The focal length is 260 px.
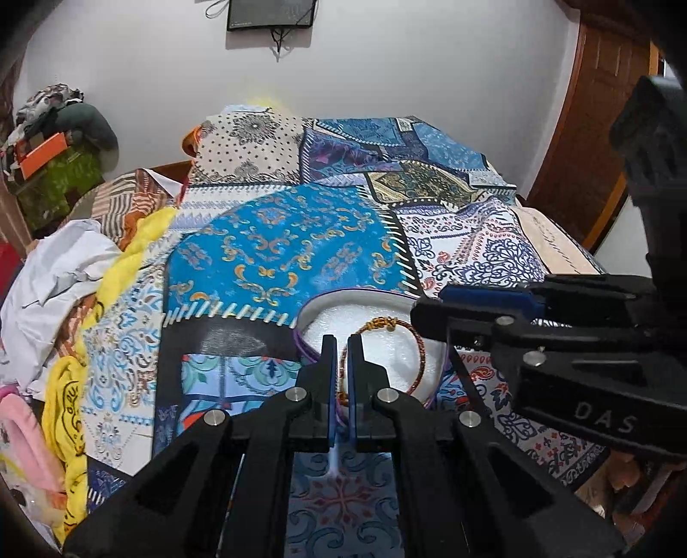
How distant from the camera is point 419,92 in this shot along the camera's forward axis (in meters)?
1.189

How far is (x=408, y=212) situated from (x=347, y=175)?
17.0cm

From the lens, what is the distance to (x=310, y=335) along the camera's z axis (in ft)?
0.537

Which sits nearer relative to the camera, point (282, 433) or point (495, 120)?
point (282, 433)

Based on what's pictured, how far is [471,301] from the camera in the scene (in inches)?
4.92

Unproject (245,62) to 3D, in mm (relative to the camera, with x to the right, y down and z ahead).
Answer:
(-480, -1041, 897)

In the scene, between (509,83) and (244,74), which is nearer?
(244,74)

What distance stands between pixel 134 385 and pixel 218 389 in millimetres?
91

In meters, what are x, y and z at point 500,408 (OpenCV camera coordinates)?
(0.091, 0.077, 0.121)

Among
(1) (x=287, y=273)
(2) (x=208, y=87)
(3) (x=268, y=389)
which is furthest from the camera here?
(2) (x=208, y=87)

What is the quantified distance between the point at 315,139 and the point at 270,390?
1.744 ft

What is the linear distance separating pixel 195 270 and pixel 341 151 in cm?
47.8

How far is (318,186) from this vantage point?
0.372 meters

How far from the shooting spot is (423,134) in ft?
2.209

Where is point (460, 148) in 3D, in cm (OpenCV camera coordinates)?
(33.7, -37.4, 65.0)

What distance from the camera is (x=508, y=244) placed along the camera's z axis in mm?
224

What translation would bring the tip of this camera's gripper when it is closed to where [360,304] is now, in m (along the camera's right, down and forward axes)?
(0.011, -0.016, 0.050)

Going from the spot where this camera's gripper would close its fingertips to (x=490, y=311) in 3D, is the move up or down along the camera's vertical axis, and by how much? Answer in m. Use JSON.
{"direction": "up", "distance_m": 0.021}

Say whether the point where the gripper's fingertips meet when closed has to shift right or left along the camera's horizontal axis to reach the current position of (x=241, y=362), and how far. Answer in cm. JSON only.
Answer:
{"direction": "left", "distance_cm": 6.7}

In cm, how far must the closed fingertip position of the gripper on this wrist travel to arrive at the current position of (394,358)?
4.2

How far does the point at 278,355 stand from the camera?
16.7 cm

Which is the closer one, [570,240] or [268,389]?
[268,389]

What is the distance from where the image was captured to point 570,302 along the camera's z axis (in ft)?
0.305

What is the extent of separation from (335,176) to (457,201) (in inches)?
8.15

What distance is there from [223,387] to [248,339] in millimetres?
38

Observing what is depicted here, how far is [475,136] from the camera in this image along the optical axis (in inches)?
56.86

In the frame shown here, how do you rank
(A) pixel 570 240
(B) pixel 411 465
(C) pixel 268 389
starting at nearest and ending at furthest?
(B) pixel 411 465 → (C) pixel 268 389 → (A) pixel 570 240
